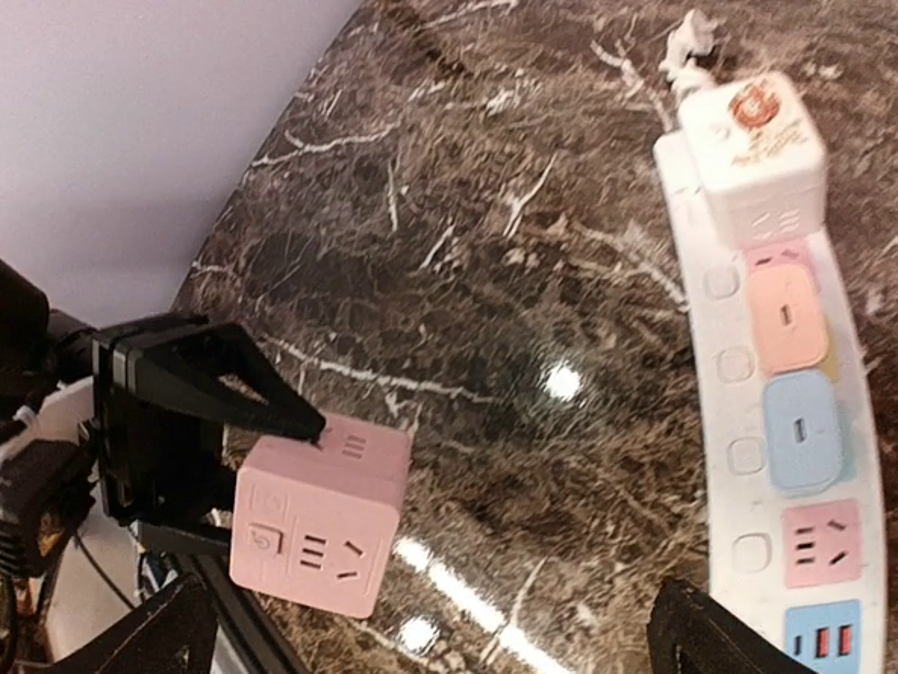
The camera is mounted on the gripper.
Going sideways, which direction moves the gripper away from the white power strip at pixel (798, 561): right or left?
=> left
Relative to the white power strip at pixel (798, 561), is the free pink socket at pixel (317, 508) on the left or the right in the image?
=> left
